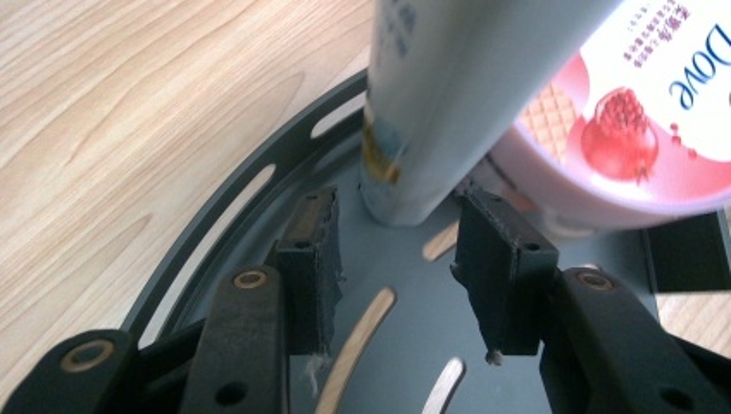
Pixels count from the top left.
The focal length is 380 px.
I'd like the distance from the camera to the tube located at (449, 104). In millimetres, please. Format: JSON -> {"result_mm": 70}
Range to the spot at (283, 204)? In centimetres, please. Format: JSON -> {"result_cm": 16.7}
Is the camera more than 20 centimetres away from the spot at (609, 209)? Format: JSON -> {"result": false}
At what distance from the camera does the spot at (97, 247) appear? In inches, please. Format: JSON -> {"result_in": 6.4}
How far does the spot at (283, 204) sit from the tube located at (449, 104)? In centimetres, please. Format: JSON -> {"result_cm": 11.1}
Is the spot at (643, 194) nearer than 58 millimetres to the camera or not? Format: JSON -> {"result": false}
